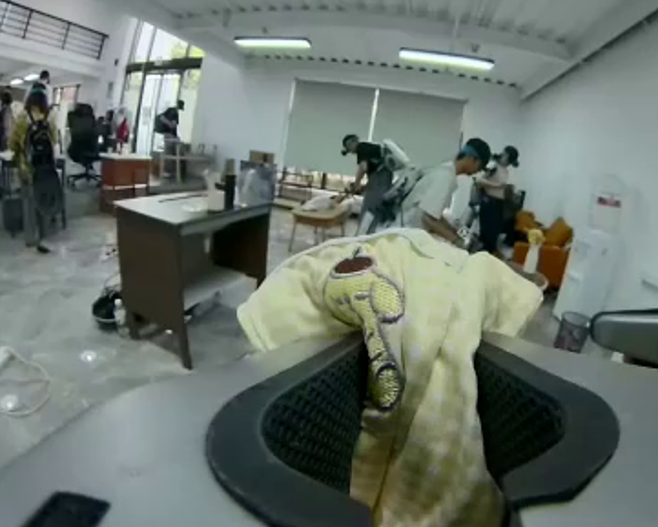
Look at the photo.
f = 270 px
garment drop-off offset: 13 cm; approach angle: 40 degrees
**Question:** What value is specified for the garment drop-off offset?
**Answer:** 13 cm

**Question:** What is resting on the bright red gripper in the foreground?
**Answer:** The gripper is black, not red; it holds yellow fabric.

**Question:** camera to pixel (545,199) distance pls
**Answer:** 2.7 metres

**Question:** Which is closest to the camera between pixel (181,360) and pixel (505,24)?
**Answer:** pixel (181,360)

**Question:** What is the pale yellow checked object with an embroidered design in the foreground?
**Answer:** It is a piece of checked fabric that appears to be a small garment.

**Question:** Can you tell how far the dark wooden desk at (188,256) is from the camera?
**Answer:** 1.7 metres

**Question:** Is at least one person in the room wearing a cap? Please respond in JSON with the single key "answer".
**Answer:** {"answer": "yes"}

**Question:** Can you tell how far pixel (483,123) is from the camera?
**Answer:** 3.6 metres

